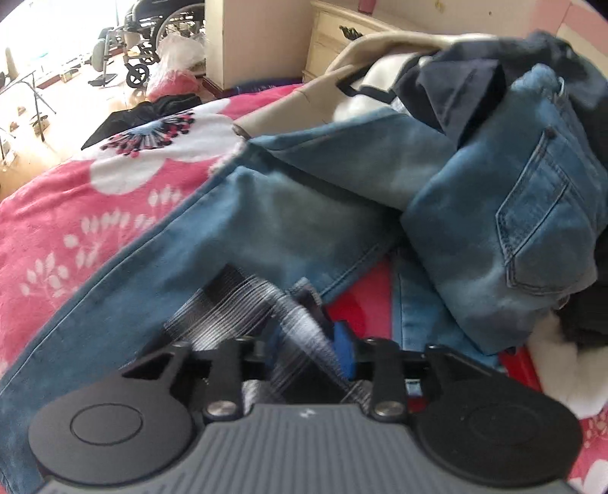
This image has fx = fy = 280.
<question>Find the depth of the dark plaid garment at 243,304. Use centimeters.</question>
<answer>Around 18.7 cm.</answer>
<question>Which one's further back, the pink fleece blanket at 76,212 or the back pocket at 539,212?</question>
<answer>The pink fleece blanket.</answer>
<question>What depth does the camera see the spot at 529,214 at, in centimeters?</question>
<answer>Around 15.6 cm.</answer>
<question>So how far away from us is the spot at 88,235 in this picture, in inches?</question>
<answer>Around 8.3 in.</answer>
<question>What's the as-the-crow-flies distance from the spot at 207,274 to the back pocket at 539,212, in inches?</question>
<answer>Around 10.0 in.</answer>
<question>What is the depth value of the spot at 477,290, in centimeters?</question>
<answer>Around 19.8 cm.</answer>
